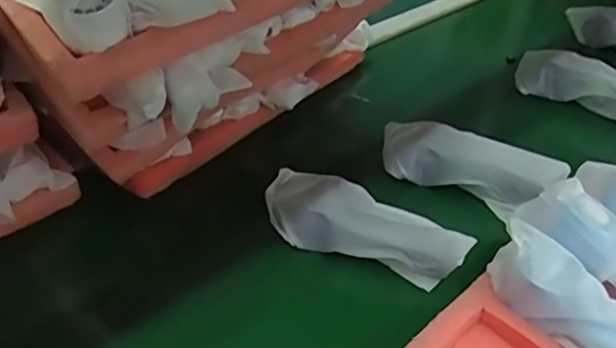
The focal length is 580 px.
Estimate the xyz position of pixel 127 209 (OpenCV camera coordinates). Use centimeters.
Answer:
(-23.0, 4.6, 74.2)

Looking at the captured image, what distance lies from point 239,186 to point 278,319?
0.185 meters

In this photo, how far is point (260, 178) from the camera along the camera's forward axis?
74.3 centimetres

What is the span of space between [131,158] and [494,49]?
3.386 feet

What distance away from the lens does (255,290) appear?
30.34 inches

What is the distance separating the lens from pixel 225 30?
1.847 ft

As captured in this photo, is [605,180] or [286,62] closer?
[605,180]

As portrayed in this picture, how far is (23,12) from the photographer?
48.5 centimetres

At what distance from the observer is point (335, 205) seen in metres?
0.560

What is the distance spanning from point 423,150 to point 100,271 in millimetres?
434

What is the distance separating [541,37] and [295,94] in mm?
751

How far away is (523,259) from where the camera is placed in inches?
18.68

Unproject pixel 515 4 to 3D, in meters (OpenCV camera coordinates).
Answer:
(0.446, -0.363, 1.250)

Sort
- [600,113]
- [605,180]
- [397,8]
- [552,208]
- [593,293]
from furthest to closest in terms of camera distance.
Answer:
[397,8], [600,113], [605,180], [552,208], [593,293]

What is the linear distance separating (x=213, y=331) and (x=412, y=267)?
1.128 feet

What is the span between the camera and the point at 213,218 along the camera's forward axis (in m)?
0.764

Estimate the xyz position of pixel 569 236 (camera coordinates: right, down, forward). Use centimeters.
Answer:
(22.4, 5.3, 50.0)

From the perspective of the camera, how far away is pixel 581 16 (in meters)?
0.957

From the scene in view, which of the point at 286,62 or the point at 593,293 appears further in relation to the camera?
the point at 286,62

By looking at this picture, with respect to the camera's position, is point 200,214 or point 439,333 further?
point 200,214

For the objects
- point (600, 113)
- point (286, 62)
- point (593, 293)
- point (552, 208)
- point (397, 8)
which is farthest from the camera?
point (397, 8)

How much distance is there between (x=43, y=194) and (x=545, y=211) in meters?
0.473

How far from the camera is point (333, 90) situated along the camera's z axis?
2.760 ft
